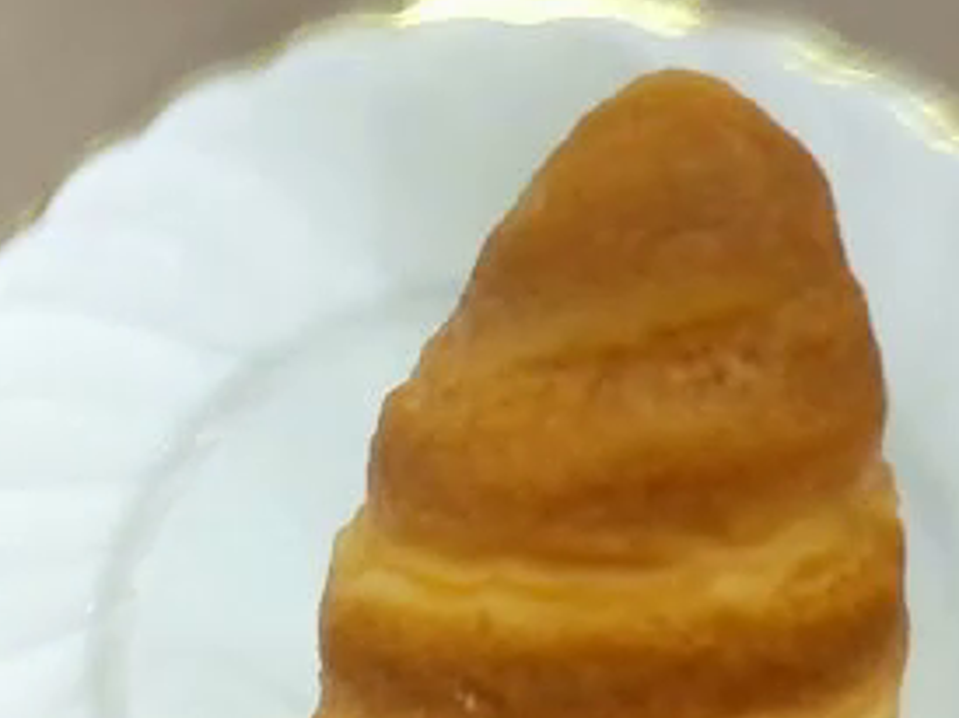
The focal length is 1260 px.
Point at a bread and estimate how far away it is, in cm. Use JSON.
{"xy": [614, 607], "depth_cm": 10.2}
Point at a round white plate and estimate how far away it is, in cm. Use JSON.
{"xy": [124, 471], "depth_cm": 18.4}
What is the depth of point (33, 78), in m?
0.18
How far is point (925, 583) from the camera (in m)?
0.18
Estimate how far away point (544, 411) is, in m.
0.10
